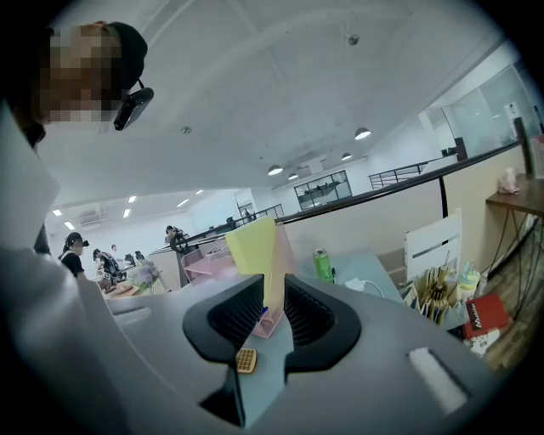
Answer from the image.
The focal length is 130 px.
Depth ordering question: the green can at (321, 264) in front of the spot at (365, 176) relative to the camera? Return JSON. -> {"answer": true}
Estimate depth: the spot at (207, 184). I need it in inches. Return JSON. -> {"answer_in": 137.0}
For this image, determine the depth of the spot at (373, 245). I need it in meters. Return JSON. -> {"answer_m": 0.578}
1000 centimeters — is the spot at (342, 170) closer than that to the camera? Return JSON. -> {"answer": true}
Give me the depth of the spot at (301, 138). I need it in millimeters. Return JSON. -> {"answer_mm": 4797}
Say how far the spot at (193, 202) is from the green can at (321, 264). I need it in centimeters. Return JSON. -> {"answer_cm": 741.8}
